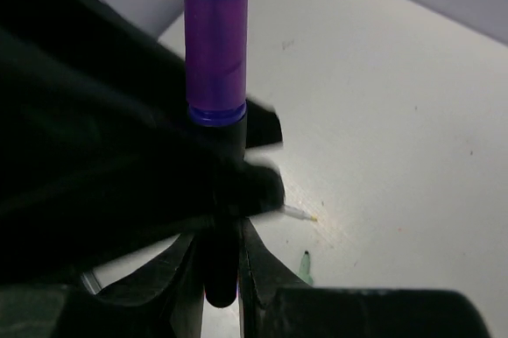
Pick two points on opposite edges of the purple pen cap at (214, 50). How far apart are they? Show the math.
Actual size ~ 1.4 cm
Edges: (186, 50), (245, 50)
Apparent size = 245 - 186 = 59 px
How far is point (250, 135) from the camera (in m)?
0.12
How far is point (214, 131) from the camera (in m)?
0.09
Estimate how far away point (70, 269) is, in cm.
9.1
